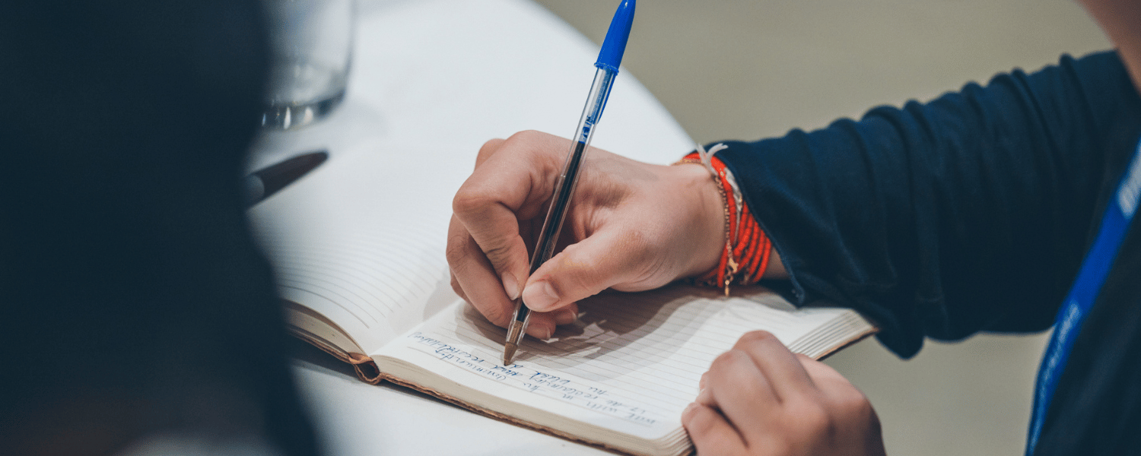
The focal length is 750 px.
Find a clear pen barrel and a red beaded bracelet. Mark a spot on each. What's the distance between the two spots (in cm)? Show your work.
Clear pen barrel: at (572, 166), depth: about 27.2 cm
Red beaded bracelet: at (736, 229), depth: about 31.4 cm
Offset in the image plane: about 7.3 cm
Depth offset = 31.4 - 27.2 = 4.2 cm
Distance = sqrt(offset in the image plane^2 + depth offset^2) = sqrt(7.3^2 + 4.2^2) = 8.4 cm
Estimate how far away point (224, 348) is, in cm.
15.5
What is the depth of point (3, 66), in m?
0.13
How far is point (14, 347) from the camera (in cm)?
14.0
